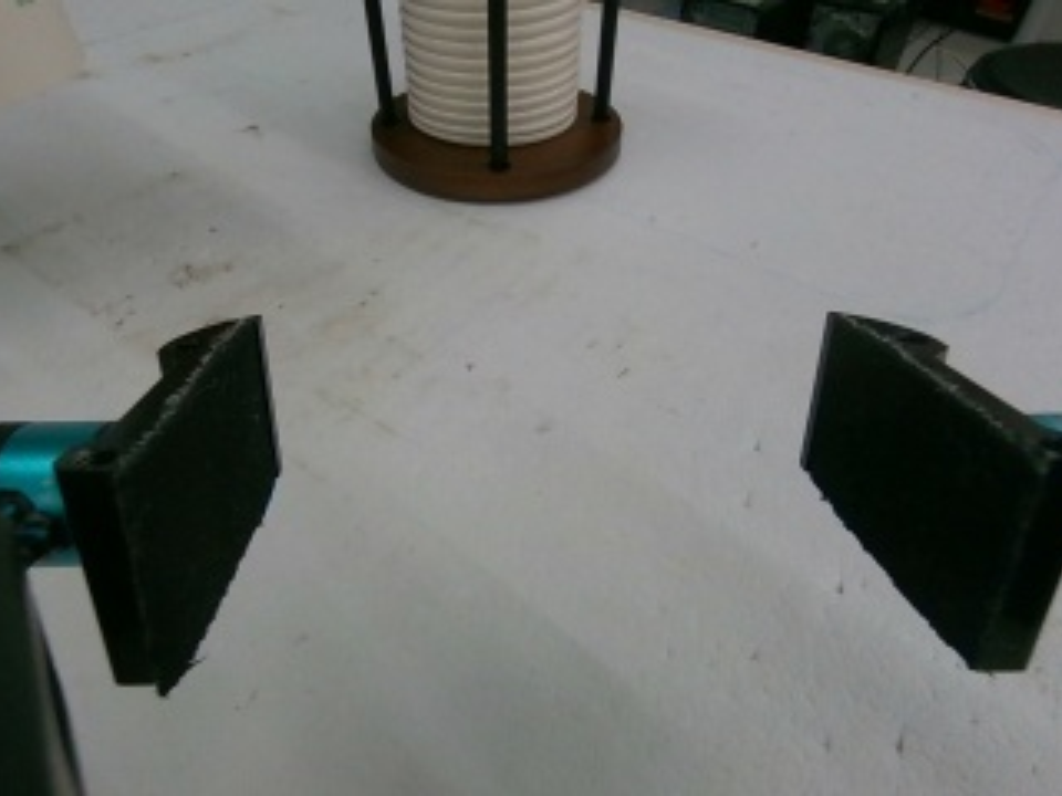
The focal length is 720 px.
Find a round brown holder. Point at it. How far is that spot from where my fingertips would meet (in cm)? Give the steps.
Where the fingertips would meet: pixel (541, 438), depth ≈ 11.2 cm
Round brown holder: pixel (439, 167), depth ≈ 27.5 cm
Ahead = object depth - fingertip depth = 27.5 - 11.2 = 16.3 cm
Right of the fingertips ≈ -2.6 cm
Down from the fingertips ≈ -9.4 cm
Total distance = sqrt(ahead^2 + right^2 + down^2) = sqrt(16.3^2 + (-2.6)^2 + (-9.4)^2) = 19.0 cm
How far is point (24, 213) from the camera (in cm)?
27.6
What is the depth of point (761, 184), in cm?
28.5
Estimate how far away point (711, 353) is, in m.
0.21
